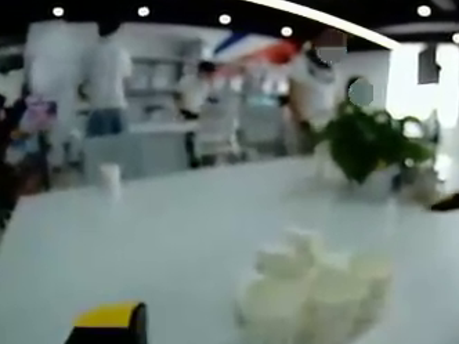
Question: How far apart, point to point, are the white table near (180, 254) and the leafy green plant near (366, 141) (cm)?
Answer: approx 58.5 cm

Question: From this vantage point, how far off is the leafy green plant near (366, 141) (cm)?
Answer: About 76.8 cm.

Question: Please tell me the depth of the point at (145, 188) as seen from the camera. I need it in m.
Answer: That's 0.978 m.

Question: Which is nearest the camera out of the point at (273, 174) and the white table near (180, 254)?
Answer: The white table near (180, 254), by the look of it.

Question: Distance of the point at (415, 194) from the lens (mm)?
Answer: 795 mm.

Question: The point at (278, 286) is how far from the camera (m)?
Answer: Roughly 0.320 m.

